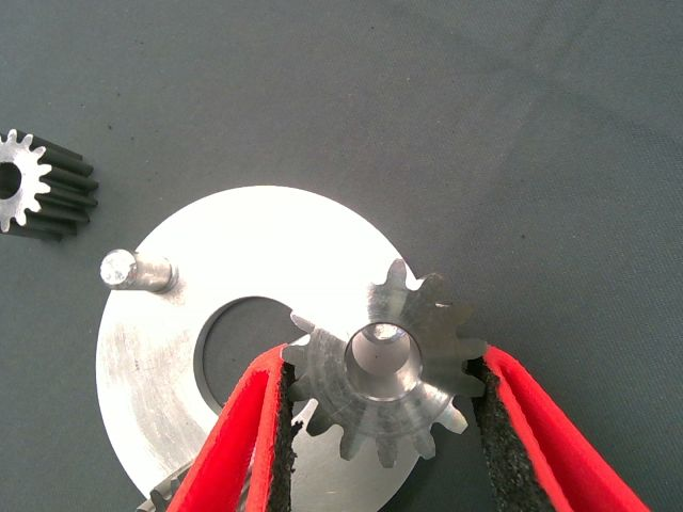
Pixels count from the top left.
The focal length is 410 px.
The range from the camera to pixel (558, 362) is 145 mm.
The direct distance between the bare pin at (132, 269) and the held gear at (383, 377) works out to 99 mm.
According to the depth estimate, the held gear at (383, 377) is 87 mm from the camera.
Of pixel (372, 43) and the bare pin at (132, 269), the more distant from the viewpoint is pixel (372, 43).
